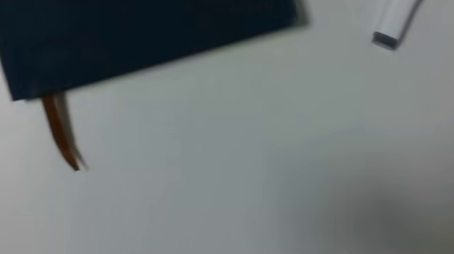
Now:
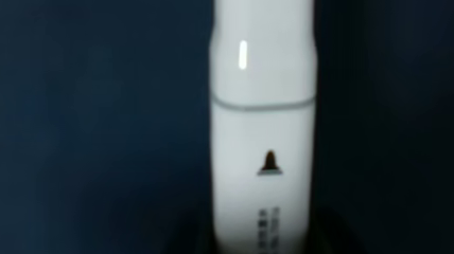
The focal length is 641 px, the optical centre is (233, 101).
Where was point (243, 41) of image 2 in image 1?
out of view
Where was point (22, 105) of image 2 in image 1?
out of view
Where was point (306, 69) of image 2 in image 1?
out of view
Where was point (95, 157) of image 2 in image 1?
out of view
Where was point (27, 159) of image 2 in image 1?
out of view
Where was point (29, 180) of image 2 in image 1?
out of view
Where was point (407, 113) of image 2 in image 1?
out of view
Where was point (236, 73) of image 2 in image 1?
out of view
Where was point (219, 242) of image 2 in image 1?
on the gripper
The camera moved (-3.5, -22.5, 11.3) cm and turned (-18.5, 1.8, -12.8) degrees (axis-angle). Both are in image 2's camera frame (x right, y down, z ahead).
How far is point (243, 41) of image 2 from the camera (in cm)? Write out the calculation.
Match in image 1: out of view, so can't triangulate
Depth ~ 9.0 cm
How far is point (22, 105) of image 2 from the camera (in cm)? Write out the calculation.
Match in image 1: out of view, so can't triangulate
Depth ~ 16.1 cm
